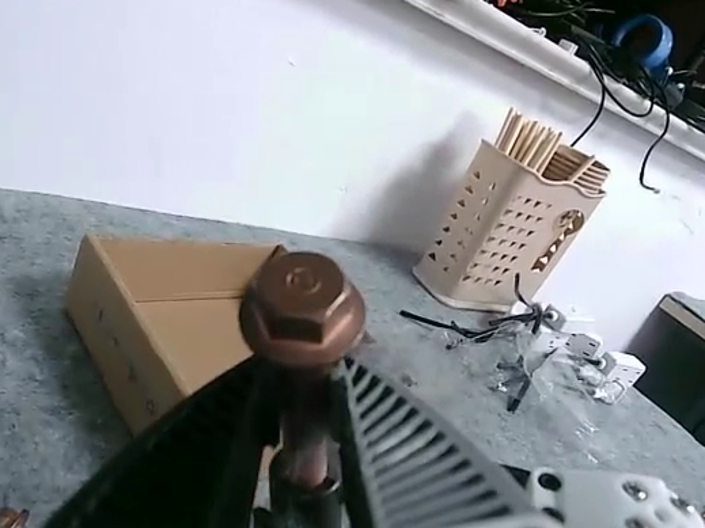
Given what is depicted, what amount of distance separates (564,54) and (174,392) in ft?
1.75

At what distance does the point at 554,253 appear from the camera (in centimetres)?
65.6

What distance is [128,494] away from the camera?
8.7 cm

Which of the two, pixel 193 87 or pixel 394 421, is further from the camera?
pixel 193 87

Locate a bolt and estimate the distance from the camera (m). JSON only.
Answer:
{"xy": [300, 310], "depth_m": 0.106}

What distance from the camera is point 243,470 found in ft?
0.32

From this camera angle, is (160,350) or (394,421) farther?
(160,350)

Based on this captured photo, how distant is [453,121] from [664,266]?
0.57 m

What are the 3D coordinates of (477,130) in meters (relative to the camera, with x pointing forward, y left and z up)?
(0.660, -0.133, 0.142)

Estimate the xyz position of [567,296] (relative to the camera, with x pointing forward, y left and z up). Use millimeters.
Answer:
(910, -312, -48)

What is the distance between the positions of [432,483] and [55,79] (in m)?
0.42

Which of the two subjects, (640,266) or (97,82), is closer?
(97,82)

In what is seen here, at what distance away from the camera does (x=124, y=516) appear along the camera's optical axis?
0.08 m

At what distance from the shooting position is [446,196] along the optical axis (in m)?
0.69

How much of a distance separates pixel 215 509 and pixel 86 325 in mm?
275

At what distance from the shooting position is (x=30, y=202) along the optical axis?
1.410ft

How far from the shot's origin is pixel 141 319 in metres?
0.29

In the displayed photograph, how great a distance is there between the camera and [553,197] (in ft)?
1.97
